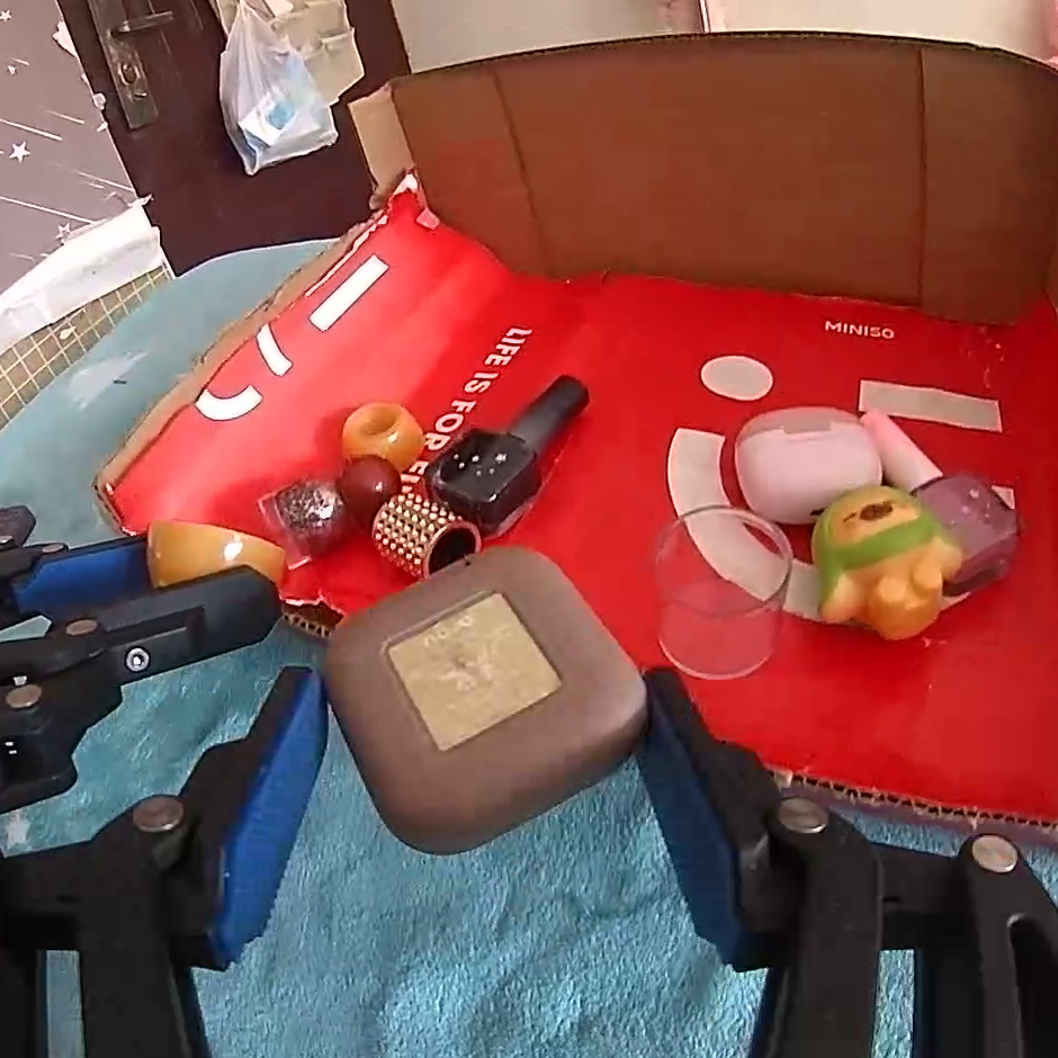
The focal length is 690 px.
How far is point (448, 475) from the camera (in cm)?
24.8
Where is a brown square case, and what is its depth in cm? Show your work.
Location: (487, 700)
Endpoints: (355, 760), (608, 633)
Apparent span = √((608 - 355)² + (760 - 633)²) = 283 px
True span ≈ 4.7 cm
Depth = focal length · true span / apparent span = 690 · 4.7 / 283 = 11.5 cm
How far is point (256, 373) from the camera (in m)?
0.309
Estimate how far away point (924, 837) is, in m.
0.137
